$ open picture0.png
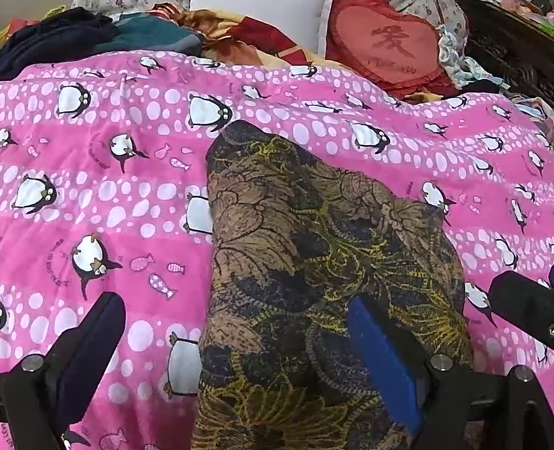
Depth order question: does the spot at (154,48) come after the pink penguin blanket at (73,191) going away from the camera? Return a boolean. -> true
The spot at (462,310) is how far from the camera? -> approx. 9 inches
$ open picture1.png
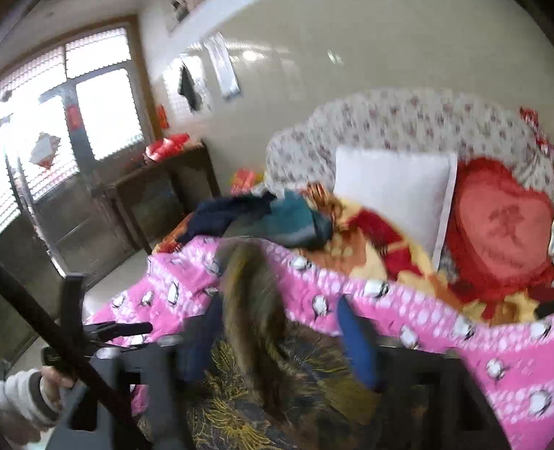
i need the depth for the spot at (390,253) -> approx. 19 inches
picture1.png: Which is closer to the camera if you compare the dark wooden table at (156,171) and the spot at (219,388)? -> the spot at (219,388)
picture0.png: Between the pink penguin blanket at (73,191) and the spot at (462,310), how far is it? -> approx. 14 inches
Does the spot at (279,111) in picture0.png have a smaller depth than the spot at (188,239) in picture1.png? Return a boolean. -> true
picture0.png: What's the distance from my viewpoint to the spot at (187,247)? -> approx. 10 inches
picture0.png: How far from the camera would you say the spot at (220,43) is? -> approx. 26 inches
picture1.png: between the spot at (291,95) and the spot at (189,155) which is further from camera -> the spot at (189,155)
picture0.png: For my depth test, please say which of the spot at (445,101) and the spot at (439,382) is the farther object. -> the spot at (445,101)
